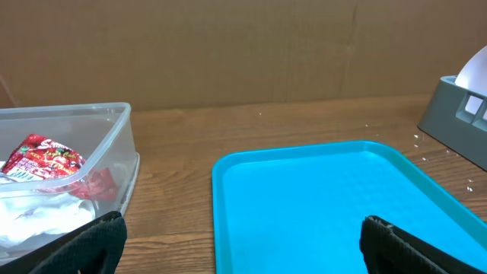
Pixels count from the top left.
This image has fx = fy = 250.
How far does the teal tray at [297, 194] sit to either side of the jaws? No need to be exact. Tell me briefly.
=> Roughly 7 centimetres right.
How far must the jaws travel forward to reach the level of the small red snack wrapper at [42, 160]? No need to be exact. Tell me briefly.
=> 19 centimetres forward.
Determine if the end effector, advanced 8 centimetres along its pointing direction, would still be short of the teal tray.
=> yes
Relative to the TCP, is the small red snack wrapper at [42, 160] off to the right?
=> no
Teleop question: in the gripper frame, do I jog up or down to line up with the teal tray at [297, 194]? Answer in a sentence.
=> Move the gripper down.
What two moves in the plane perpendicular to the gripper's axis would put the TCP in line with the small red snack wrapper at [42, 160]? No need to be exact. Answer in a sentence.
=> Shift 25 centimetres left and 9 centimetres down.
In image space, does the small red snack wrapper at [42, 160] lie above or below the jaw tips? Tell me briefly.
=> The small red snack wrapper at [42, 160] appears above the jaw tips in the picture.
